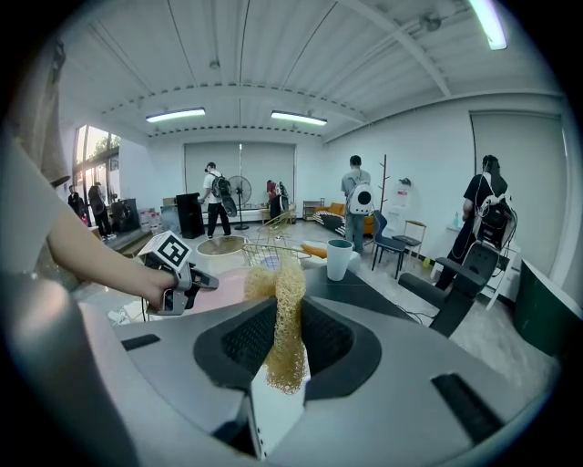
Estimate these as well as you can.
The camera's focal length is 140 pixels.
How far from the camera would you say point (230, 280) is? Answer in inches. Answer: Somewhere near 14.4 inches.
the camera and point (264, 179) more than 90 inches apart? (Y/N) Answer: Y
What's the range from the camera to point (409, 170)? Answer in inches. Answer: The depth is 75.8 inches.
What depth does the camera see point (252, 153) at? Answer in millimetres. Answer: Roughly 3730 millimetres from the viewpoint.
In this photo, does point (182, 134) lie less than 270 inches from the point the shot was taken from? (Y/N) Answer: Y
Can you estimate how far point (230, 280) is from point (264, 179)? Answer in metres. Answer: Best guess: 4.121 metres.
